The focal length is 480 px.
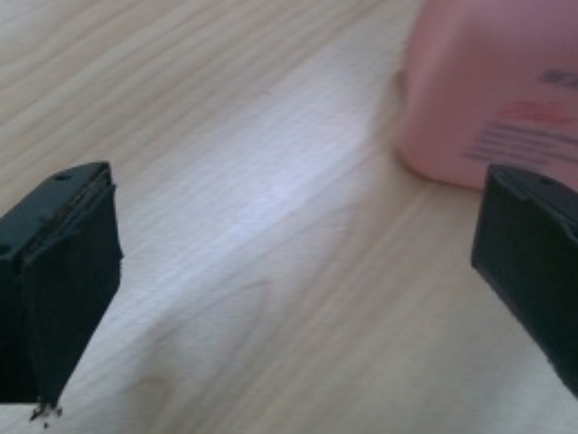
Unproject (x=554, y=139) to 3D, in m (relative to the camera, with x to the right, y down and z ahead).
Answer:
(0.073, -0.021, 0.135)

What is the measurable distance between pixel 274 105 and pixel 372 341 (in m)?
0.089

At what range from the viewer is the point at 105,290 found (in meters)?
0.097

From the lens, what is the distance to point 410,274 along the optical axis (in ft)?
0.514

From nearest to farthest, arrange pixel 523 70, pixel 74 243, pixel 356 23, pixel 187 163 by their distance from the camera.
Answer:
pixel 74 243, pixel 523 70, pixel 187 163, pixel 356 23

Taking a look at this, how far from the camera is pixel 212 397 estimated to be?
133 millimetres

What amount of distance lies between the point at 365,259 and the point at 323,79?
0.074 m

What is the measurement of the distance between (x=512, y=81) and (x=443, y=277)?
65 mm

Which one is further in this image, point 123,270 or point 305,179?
point 305,179

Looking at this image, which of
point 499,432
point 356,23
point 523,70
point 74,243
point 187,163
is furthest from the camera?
point 356,23

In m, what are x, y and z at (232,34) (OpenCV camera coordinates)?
(-0.023, -0.073, 0.189)

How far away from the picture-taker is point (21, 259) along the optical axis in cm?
6.9

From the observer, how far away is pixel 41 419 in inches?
4.87

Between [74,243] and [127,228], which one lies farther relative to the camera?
[127,228]

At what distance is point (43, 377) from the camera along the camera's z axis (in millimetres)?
74

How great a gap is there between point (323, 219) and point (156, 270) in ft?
0.183

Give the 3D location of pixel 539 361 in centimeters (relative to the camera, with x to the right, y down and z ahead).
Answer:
(7.6, 4.4, 15.1)

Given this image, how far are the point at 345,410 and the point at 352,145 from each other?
0.088m

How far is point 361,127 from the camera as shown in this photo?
0.178 metres

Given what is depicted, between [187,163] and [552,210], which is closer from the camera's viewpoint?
[552,210]

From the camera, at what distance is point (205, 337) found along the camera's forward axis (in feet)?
0.456

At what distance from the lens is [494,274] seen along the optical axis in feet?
0.332

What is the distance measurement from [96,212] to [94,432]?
0.067m
